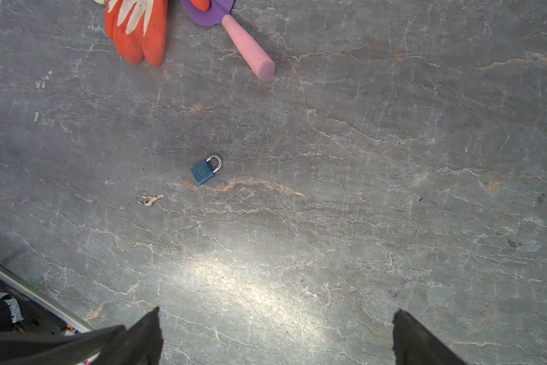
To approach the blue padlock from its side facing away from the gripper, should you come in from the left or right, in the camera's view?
left

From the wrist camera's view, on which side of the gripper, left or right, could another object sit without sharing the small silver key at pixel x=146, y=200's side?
right

